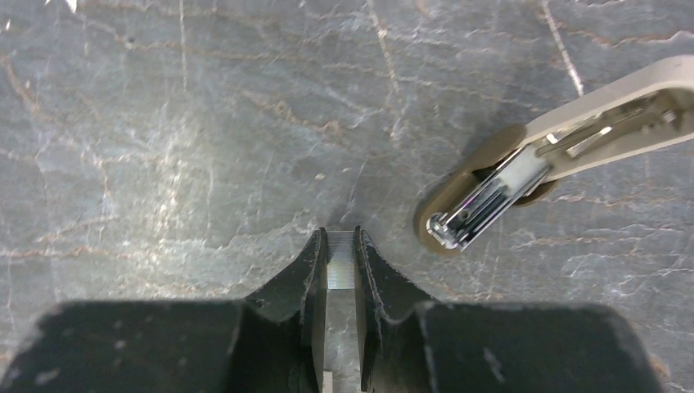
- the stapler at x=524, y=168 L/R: right
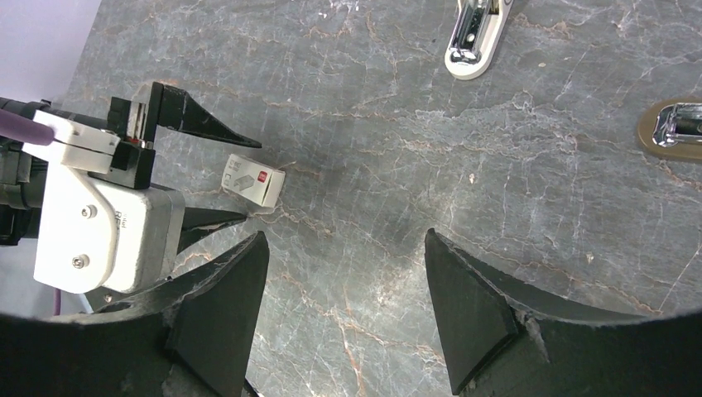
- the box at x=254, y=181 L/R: left
